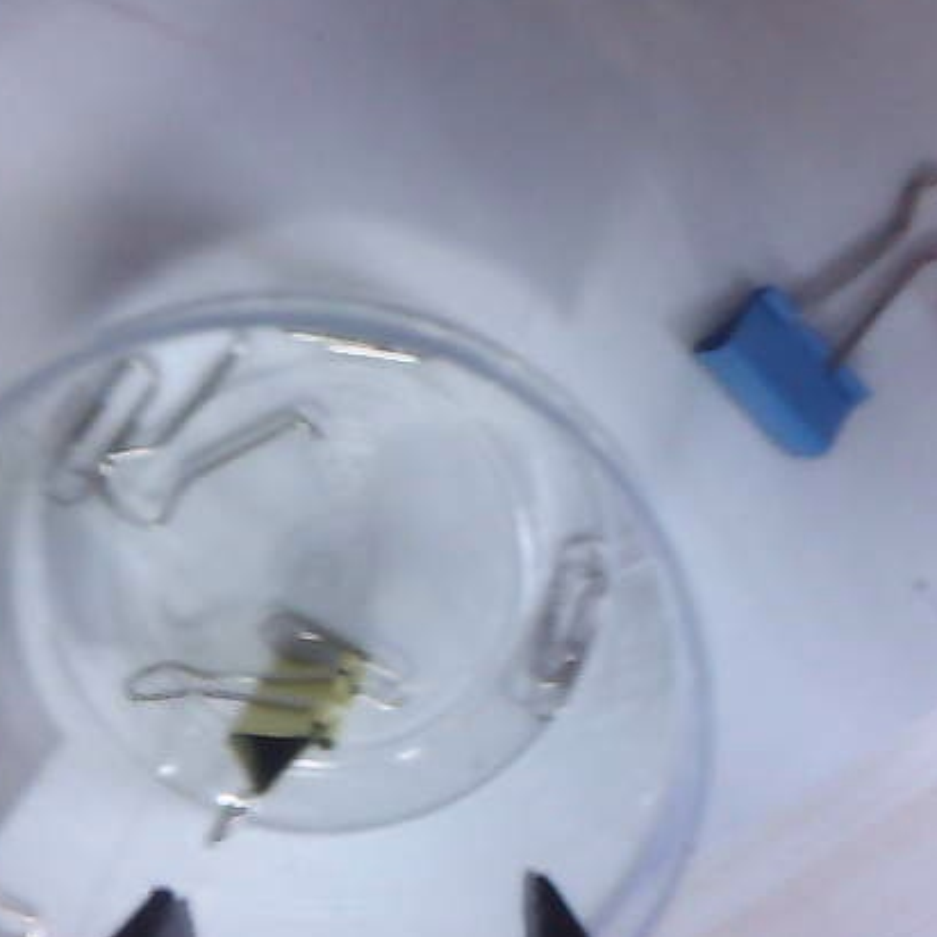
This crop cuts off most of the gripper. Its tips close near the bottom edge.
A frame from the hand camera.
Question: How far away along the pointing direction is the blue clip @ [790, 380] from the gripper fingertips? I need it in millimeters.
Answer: about 91 millimeters

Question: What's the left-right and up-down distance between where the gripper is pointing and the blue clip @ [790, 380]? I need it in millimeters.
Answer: right: 62 millimeters, up: 15 millimeters

